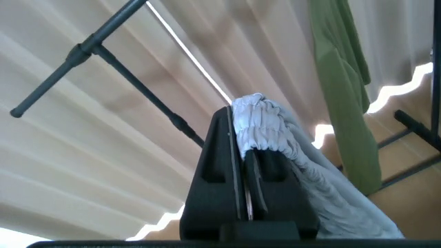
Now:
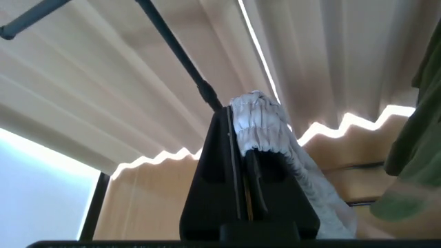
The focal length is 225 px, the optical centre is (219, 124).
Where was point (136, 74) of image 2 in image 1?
[123, 136]
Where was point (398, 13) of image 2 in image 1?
[306, 33]
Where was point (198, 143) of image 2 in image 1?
hidden
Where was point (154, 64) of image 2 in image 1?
[136, 123]
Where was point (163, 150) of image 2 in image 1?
[165, 212]
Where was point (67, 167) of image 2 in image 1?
out of view
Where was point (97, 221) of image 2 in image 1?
out of view
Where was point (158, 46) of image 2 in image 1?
[136, 106]
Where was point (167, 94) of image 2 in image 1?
[154, 148]
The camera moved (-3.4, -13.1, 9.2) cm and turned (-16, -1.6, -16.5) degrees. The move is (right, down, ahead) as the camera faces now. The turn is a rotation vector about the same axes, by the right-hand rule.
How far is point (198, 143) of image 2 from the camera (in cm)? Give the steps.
Same point in image 1: hidden, so can't triangulate
Depth by eye ≈ 126.3 cm
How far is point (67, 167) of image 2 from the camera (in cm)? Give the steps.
Same point in image 1: out of view, so can't triangulate
Depth by eye ≈ 142.3 cm
